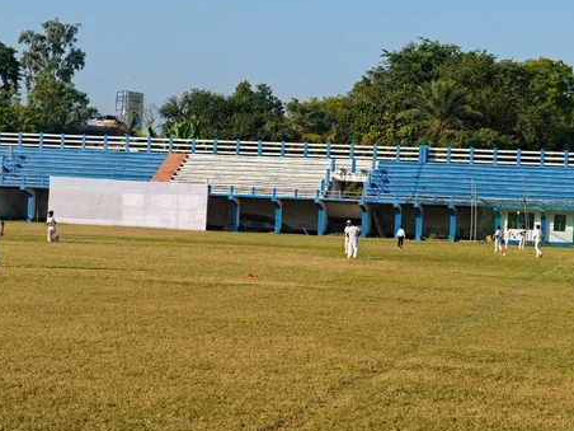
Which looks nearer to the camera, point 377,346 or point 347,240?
point 377,346

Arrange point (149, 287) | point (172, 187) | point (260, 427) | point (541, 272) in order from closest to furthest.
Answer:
point (260, 427) < point (149, 287) < point (541, 272) < point (172, 187)

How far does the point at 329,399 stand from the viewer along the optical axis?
11030 mm

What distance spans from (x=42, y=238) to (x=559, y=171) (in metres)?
33.9

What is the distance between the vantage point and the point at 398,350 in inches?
582

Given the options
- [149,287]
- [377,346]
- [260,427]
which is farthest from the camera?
[149,287]

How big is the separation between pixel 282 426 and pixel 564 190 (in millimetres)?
56126

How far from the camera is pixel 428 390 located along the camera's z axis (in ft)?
38.5

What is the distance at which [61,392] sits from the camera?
35.7 ft

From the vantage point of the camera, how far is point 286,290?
23.6 metres

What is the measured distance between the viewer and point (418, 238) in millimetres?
62650

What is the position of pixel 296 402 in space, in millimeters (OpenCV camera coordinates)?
(92, 1799, 10815)

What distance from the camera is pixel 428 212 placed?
67.6 meters

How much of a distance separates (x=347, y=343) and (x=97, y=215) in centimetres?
5118

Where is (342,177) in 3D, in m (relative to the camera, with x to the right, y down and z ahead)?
(3.34, -2.30, 68.01)

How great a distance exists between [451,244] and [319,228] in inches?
455

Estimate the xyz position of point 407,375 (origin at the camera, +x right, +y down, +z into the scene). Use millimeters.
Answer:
(1351, 1802, 12651)

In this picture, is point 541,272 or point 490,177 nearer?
point 541,272

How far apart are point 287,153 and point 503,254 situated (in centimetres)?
3501

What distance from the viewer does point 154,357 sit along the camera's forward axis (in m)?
13.3

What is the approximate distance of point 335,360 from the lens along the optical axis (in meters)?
13.6

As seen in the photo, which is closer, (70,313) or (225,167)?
(70,313)

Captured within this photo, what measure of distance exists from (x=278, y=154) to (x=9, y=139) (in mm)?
18750
